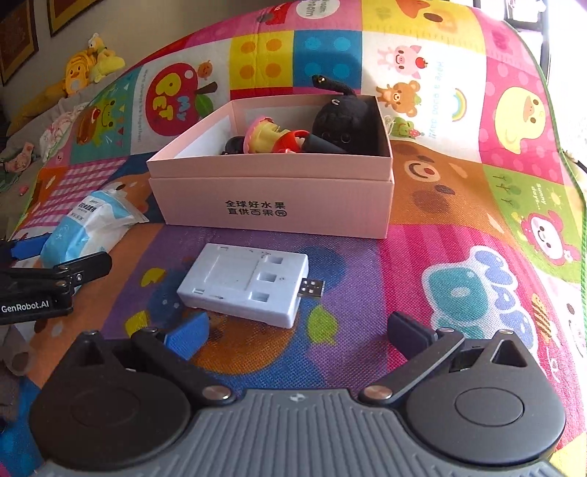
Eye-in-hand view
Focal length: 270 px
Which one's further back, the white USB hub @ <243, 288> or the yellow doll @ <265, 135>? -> the yellow doll
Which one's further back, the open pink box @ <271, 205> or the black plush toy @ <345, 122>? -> the black plush toy
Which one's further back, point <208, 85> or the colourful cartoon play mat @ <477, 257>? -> point <208, 85>
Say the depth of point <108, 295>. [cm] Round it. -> around 18 cm
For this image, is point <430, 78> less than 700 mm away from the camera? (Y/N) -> Y
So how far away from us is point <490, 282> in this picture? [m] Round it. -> around 0.16 m
